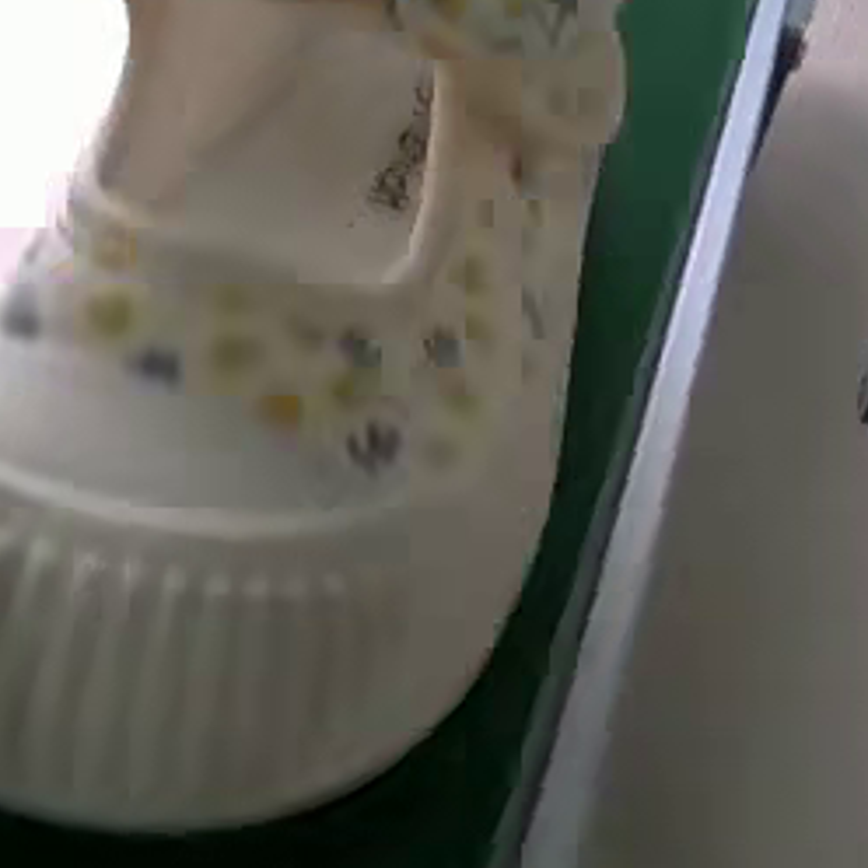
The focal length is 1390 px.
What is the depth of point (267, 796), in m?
0.12
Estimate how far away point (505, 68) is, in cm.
14.7
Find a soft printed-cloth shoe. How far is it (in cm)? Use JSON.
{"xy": [246, 463], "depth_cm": 13.0}
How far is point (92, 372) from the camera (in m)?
0.13
